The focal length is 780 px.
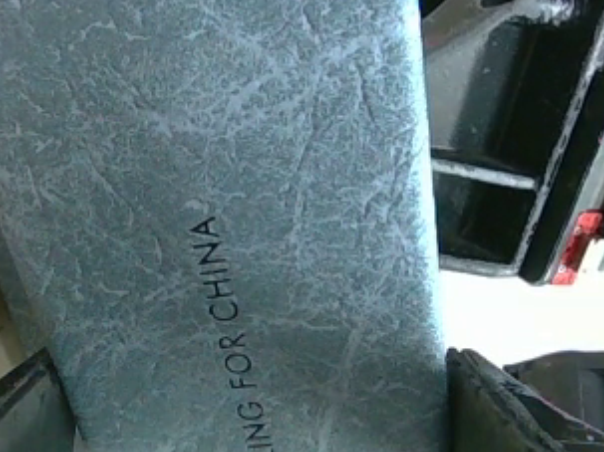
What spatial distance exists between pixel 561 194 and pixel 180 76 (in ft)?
0.353

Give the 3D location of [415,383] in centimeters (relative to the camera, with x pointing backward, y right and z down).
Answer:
(-12.8, 1.8, 2.6)

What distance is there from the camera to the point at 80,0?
3.95 inches

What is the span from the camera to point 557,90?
0.178 metres

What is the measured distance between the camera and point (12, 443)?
10.6 cm

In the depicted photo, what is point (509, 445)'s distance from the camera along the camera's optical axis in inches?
4.28

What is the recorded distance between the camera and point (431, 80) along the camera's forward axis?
0.173 meters

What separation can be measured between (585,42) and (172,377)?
0.114 m

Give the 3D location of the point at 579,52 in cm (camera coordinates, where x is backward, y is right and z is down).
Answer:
(-17.3, 5.9, -3.7)

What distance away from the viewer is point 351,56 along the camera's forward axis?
0.339 feet

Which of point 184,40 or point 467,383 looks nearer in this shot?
point 184,40

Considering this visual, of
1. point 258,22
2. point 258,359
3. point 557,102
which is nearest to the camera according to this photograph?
point 258,22

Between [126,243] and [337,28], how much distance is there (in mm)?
44

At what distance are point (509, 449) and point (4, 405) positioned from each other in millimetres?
72

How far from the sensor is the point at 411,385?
12.8cm

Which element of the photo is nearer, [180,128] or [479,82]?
[180,128]

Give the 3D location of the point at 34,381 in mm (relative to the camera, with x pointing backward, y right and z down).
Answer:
(-120, -43, 25)

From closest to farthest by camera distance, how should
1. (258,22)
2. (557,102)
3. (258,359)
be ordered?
1. (258,22)
2. (258,359)
3. (557,102)

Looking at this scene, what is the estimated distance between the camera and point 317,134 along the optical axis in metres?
0.108

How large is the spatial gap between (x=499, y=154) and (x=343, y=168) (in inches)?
3.54

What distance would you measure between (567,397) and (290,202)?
0.362 m

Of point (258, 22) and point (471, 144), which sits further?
point (471, 144)

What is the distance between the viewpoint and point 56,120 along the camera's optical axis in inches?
4.23
